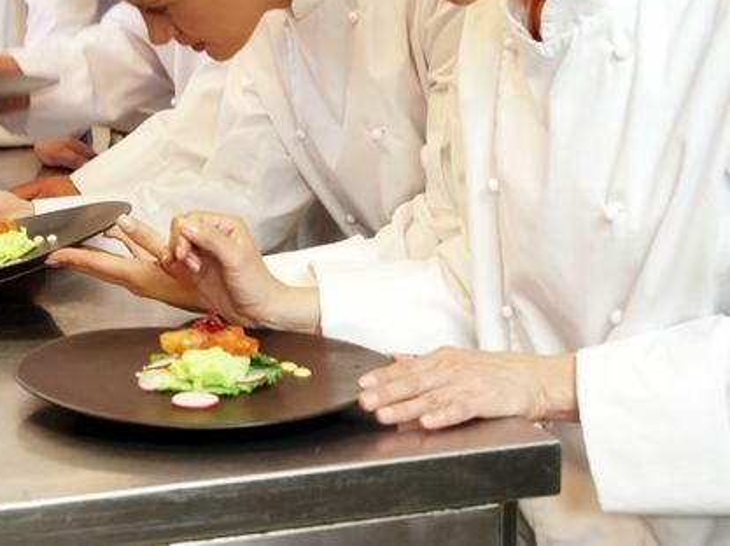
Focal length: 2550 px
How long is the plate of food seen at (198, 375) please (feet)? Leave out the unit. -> 1.0
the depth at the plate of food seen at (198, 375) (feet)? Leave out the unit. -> 6.8
